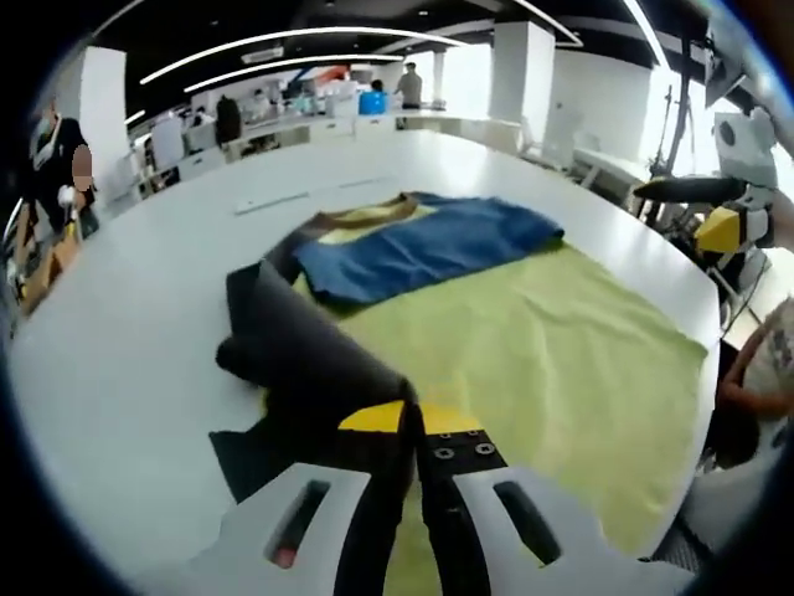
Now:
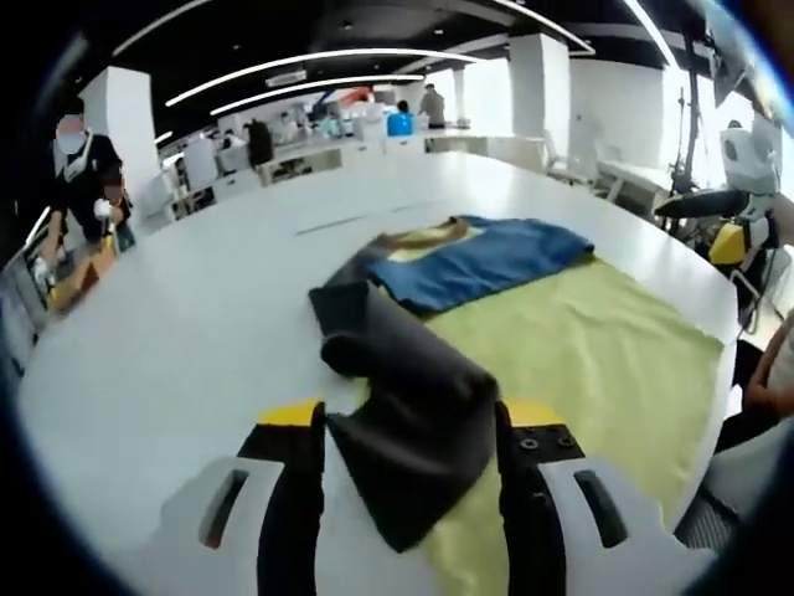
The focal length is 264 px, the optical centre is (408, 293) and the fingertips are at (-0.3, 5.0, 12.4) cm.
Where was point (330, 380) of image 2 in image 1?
[236, 388]
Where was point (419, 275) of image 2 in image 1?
[348, 260]
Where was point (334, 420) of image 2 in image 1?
[222, 439]
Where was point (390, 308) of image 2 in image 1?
[288, 302]
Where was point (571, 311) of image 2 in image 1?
[530, 305]
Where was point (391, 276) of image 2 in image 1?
[314, 261]
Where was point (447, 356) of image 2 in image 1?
[352, 360]
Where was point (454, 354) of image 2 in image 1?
[363, 356]
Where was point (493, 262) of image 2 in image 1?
[441, 246]
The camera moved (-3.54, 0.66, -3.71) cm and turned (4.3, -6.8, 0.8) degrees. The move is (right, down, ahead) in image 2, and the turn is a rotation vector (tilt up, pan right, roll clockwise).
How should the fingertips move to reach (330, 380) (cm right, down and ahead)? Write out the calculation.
Same point in image 1: (236, 388)
Lens distortion: too large to triangulate
Depth ≈ 19.1 cm
Right of the camera ≈ -6.0 cm
Down from the camera ≈ 6.7 cm
Offset = (right, down, depth) - fingertips = (-6.0, 6.7, 19.1) - (-0.3, 5.0, 12.4) = (-5.7, 1.7, 6.7) cm
Between the fingers? no
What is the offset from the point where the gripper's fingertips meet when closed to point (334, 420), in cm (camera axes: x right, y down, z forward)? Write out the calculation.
Same point in image 1: (222, 439)
Lens distortion: too large to triangulate
Depth ≈ 14.3 cm
Right of the camera ≈ -4.5 cm
Down from the camera ≈ 7.7 cm
Offset = (right, down, depth) - fingertips = (-4.5, 7.7, 14.3) - (-0.3, 5.0, 12.4) = (-4.2, 2.7, 1.9) cm
Between the fingers? no
